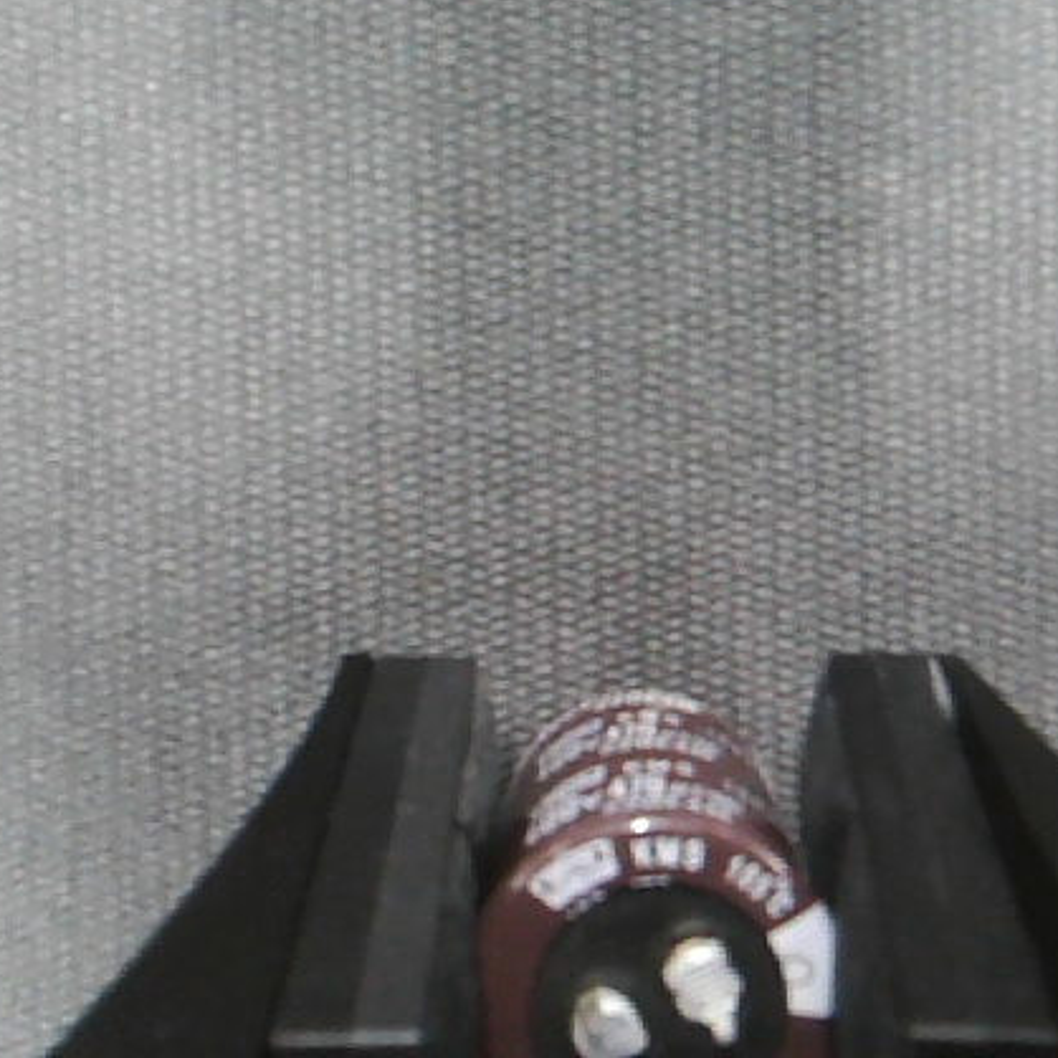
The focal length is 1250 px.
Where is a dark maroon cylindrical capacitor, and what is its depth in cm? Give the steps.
Position in the image: (654, 917)
Endpoints: (502, 874), (803, 874)
Span in the image = 803 - 502 = 301 px
Actual span ≈ 2.2 cm
Distance from the camera = focal length · actual span / span in the image = 1250 · 2.2 / 301 = 9.1 cm
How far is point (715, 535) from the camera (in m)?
0.142
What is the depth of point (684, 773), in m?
0.100
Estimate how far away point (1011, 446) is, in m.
0.141
